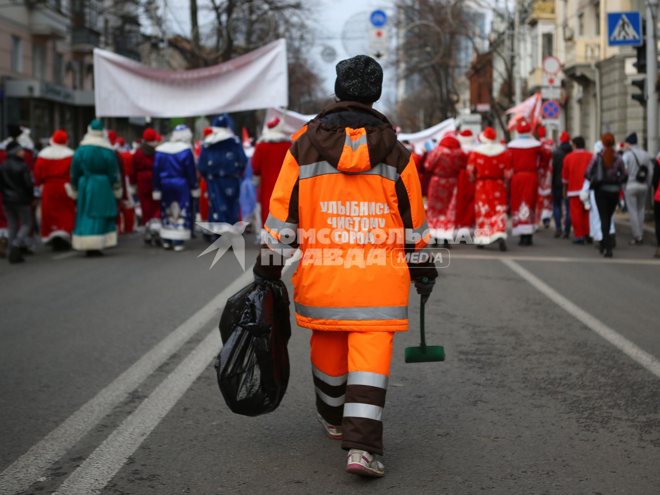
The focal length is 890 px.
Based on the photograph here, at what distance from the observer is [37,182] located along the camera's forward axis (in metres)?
13.8

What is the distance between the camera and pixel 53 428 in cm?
466

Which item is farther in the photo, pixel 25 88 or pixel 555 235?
pixel 25 88

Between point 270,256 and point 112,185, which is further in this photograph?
point 112,185

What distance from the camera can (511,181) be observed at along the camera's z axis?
15.3 meters

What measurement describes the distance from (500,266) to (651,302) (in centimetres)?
334

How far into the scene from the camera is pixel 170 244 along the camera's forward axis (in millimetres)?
14572

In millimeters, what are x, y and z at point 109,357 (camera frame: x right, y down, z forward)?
(-1566, 784, 6375)

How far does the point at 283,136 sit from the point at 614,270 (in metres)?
5.29

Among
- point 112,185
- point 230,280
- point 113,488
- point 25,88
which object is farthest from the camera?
point 25,88

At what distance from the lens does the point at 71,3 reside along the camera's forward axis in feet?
140

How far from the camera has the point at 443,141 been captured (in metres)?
14.5

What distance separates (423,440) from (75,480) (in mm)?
1661

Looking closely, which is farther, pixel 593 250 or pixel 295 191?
pixel 593 250

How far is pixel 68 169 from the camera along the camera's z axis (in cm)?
1370

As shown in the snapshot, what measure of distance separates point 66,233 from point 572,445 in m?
11.0

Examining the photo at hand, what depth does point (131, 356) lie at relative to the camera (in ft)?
21.0

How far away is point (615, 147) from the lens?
26.3 meters

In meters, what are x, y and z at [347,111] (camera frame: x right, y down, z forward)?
(0.08, -0.60, 3.94)

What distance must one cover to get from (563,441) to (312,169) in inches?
72.9

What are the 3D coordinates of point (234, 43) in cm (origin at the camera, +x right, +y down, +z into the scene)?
(-394, -843, 3711)

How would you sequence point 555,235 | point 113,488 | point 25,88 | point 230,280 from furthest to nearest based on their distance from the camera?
point 25,88 → point 555,235 → point 230,280 → point 113,488

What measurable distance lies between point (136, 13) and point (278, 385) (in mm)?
34635
